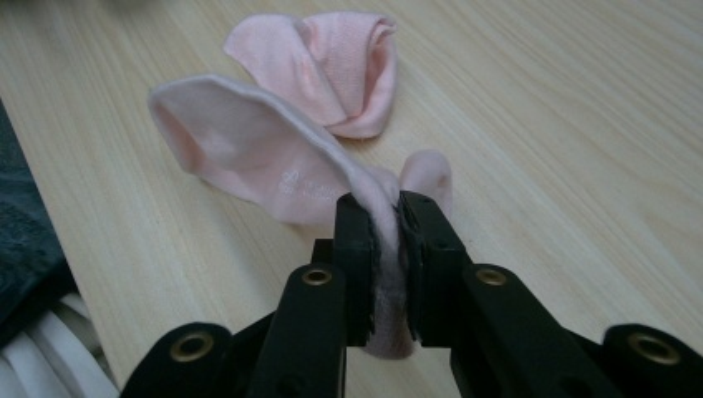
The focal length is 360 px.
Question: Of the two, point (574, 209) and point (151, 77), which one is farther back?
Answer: Farther: point (151, 77)

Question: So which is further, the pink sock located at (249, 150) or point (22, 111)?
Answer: Point (22, 111) is more distant.

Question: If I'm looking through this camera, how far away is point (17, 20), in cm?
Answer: I'd estimate 22.9 centimeters.

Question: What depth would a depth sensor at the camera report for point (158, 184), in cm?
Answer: I'd estimate 18.5 centimeters.

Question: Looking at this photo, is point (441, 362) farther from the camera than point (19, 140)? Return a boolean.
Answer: False

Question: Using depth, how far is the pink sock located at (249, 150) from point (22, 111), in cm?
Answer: That's roughly 15.9 centimeters.

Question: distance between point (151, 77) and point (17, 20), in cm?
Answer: About 10.5 centimeters, straight-line.

